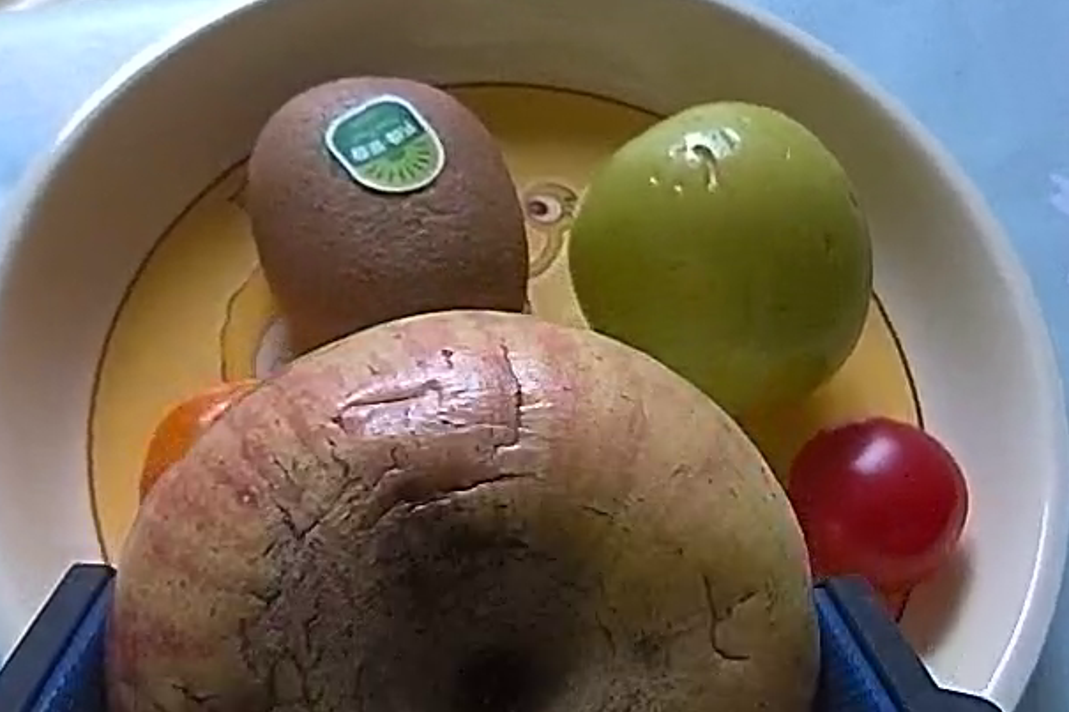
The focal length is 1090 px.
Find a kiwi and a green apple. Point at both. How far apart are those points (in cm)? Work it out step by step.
Kiwi: at (375, 188), depth ≈ 18.6 cm
Green apple: at (720, 244), depth ≈ 17.1 cm
Difference across the image ≈ 5.7 cm
Depth difference = 18.6 - 17.1 = 1.5 cm
Distance = sqrt(difference across the image^2 + depth difference^2) = sqrt(5.7^2 + 1.5^2) = 5.9 cm
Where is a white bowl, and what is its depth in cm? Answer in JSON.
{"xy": [463, 20], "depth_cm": 23.7}
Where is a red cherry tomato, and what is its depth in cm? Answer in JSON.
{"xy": [877, 490], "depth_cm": 17.4}
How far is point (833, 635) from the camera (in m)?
0.102
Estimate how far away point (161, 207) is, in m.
0.216
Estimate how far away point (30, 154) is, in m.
0.240
